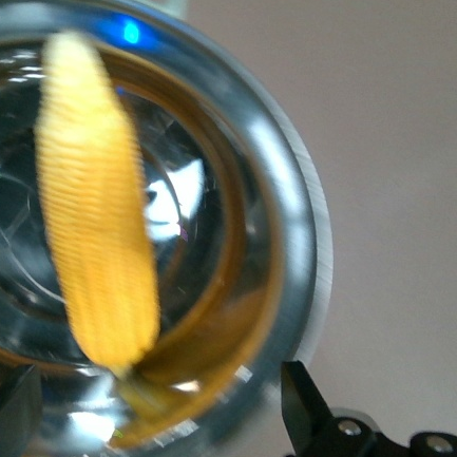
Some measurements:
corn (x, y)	(97,240)
